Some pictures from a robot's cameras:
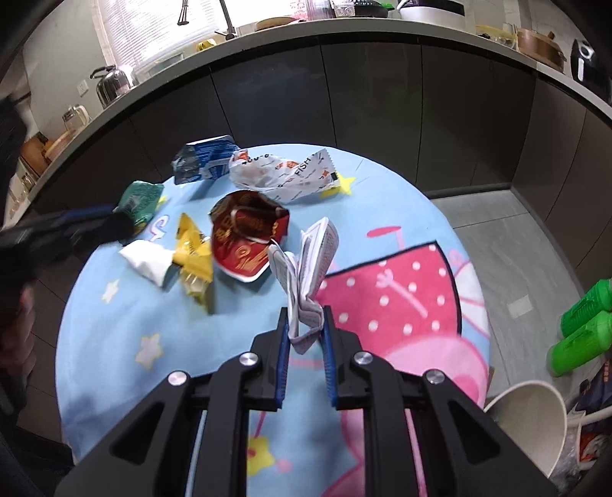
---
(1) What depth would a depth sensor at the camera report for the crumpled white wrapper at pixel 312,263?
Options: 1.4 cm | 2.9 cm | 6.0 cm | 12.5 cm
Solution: 12.5 cm
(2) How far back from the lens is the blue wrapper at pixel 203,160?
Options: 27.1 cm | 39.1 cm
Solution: 27.1 cm
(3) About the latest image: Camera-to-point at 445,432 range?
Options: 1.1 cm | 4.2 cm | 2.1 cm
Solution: 4.2 cm
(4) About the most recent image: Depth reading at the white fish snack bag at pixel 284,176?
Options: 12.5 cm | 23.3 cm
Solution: 23.3 cm
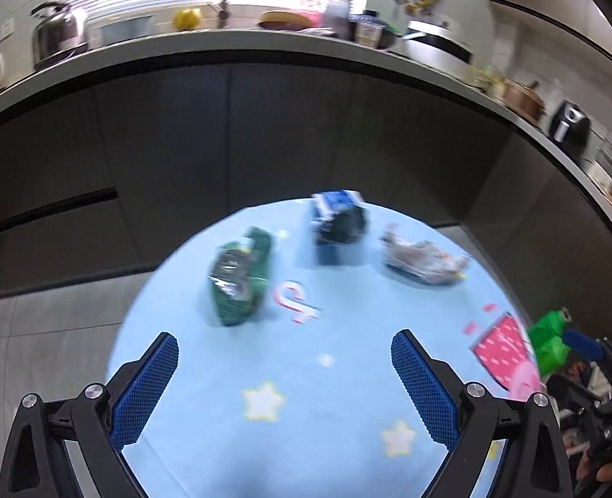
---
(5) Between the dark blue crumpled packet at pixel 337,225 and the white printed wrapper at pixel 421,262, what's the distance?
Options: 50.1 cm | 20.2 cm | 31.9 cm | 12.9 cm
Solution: 12.9 cm
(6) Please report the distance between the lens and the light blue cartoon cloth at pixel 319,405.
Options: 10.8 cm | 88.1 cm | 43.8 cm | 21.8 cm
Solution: 21.8 cm
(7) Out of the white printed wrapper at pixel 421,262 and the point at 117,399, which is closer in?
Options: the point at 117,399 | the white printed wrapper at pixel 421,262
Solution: the point at 117,399
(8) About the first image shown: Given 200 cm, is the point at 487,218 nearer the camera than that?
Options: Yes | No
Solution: Yes
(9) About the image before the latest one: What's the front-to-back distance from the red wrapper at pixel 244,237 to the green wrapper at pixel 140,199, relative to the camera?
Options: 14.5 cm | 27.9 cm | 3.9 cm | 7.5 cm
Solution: 7.5 cm
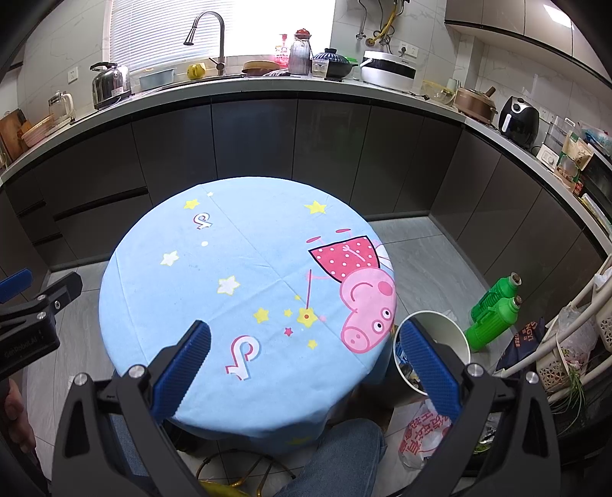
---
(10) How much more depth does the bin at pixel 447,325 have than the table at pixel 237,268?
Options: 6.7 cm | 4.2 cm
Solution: 6.7 cm
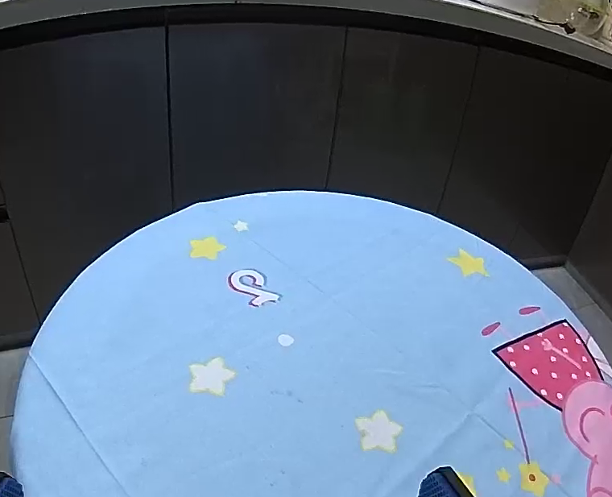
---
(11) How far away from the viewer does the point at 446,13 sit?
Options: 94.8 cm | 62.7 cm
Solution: 94.8 cm
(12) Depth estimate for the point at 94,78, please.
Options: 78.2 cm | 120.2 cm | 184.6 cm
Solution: 78.2 cm
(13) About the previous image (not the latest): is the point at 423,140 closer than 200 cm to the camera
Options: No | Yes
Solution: Yes
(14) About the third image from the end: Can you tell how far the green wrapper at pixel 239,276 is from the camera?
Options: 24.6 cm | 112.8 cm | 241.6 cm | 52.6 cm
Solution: 24.6 cm
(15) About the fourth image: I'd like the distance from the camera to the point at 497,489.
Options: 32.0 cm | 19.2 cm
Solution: 32.0 cm
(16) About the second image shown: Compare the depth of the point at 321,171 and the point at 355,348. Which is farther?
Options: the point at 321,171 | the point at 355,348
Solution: the point at 321,171
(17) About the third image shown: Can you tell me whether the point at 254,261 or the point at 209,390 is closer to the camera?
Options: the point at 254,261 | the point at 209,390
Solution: the point at 209,390
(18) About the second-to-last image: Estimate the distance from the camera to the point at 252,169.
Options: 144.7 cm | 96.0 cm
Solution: 96.0 cm
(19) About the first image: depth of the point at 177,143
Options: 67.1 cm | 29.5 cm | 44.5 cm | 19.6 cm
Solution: 67.1 cm
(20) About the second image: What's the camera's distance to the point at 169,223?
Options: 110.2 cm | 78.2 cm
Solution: 78.2 cm
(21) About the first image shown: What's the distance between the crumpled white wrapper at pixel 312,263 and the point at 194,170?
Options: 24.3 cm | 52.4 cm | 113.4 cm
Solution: 24.3 cm
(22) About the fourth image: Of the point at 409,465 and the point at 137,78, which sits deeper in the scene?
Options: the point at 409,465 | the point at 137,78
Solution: the point at 137,78
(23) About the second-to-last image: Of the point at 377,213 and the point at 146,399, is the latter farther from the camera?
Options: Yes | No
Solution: No
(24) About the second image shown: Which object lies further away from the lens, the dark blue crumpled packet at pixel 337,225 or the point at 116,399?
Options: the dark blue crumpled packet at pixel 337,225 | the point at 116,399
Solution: the dark blue crumpled packet at pixel 337,225
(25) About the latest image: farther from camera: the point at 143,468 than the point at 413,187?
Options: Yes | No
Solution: No
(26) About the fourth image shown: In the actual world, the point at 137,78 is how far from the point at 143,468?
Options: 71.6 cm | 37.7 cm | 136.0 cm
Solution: 71.6 cm
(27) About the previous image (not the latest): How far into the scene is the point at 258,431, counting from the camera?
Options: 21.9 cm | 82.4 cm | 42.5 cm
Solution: 21.9 cm
